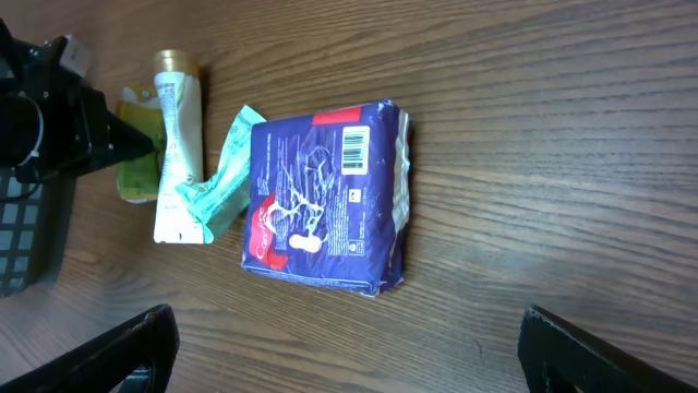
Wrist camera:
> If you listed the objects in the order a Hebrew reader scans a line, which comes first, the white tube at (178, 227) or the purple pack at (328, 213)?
the purple pack
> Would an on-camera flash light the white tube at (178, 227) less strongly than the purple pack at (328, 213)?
yes
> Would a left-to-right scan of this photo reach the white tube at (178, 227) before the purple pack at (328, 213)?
yes
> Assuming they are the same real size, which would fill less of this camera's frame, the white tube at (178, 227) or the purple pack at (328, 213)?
the white tube
